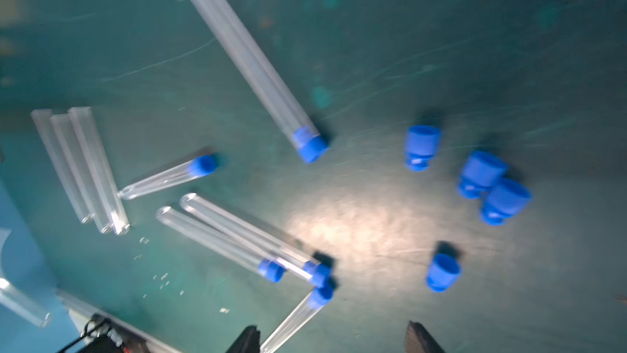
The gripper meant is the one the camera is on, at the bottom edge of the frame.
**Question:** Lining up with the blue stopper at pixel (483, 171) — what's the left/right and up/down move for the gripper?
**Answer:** right 7.3 cm / up 4.9 cm

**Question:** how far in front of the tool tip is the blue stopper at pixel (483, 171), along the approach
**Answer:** 4.8 cm

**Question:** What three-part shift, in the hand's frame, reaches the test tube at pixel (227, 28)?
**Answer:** left 6.8 cm / up 11.2 cm / forward 12.8 cm

